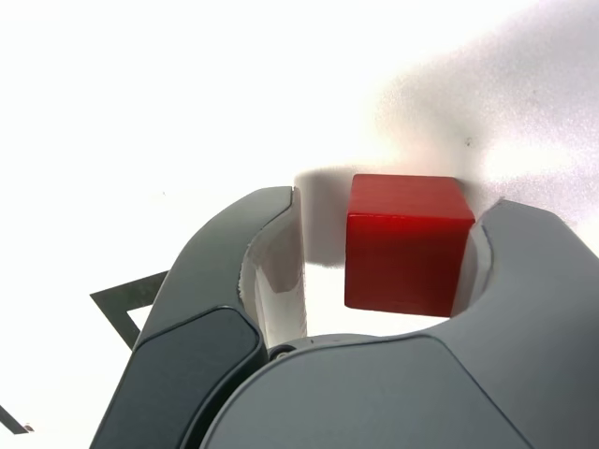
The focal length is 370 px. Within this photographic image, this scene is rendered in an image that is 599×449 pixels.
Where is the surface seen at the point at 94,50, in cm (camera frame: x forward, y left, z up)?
(15.3, 8.6, 7.4)

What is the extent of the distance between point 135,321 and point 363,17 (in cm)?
20.6

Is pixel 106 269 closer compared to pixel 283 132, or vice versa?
pixel 283 132

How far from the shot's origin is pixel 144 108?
16.0 centimetres

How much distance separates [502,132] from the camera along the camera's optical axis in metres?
0.14

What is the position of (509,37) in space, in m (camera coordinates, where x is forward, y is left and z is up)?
(0.123, -0.072, 0.064)

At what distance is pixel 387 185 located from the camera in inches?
5.46

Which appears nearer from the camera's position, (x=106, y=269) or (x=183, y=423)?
(x=183, y=423)

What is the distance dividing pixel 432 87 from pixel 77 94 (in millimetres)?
153

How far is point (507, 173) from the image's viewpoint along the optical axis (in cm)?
14.3

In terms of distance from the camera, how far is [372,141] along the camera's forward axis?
0.483ft

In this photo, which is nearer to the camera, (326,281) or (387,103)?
(387,103)

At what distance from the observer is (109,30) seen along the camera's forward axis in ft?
0.49

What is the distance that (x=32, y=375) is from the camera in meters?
0.28

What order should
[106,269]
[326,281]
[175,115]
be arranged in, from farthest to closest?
1. [106,269]
2. [326,281]
3. [175,115]

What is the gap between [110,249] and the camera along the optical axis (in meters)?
0.20

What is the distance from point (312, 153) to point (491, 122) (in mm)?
70

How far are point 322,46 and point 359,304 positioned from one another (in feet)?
0.31

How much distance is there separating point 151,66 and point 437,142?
4.77 inches

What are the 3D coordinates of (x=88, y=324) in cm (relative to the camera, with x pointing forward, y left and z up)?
(23.5, 13.5, -6.4)

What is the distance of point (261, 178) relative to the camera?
0.17 meters

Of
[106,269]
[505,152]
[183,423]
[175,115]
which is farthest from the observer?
[106,269]

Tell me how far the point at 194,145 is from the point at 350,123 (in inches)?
2.76
